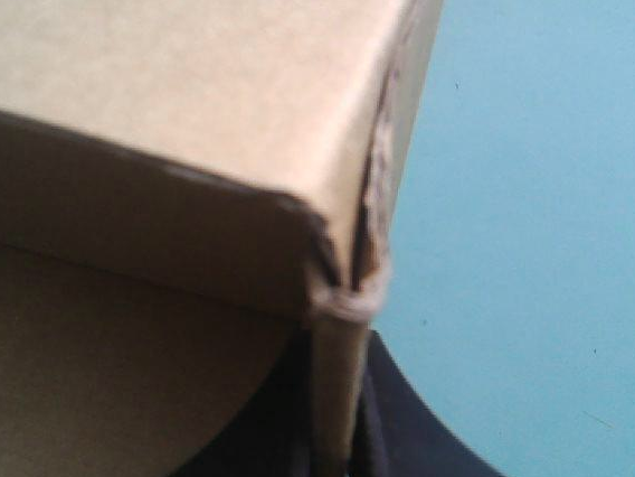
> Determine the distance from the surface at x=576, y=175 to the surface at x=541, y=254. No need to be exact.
6 cm
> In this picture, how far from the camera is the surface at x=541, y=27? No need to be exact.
39 cm
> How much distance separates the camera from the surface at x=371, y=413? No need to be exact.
9 cm
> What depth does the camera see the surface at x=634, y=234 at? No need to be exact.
29 cm
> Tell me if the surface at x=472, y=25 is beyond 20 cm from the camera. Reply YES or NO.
YES
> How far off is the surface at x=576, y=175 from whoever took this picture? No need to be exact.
32 cm
